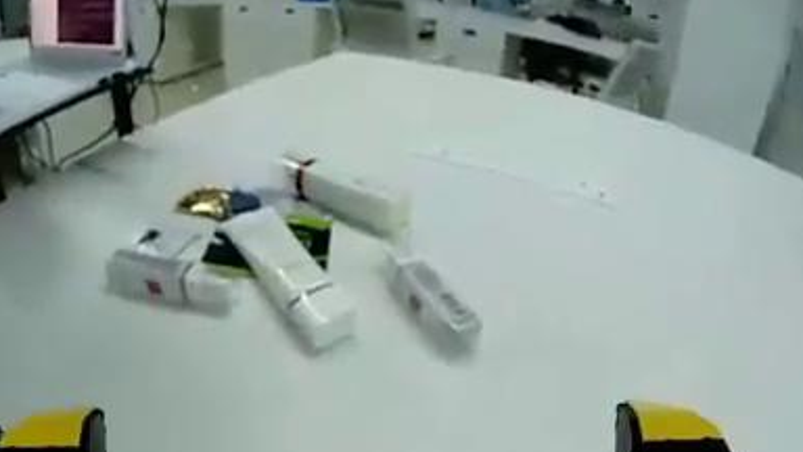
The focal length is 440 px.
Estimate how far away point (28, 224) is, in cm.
43.3
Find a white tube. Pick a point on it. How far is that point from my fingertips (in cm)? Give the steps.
Where the fingertips would meet: pixel (394, 399), depth: about 12.8 cm
White tube: pixel (308, 298), depth: about 32.2 cm
Ahead = object depth - fingertip depth = 32.2 - 12.8 = 19.4 cm
Right of the fingertips: about -4.8 cm
Down from the fingertips: about 0.4 cm
Distance = sqrt(ahead^2 + right^2 + down^2) = sqrt(19.4^2 + (-4.8)^2 + 0.4^2) = 20.0 cm
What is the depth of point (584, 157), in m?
0.662
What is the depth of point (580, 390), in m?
0.285
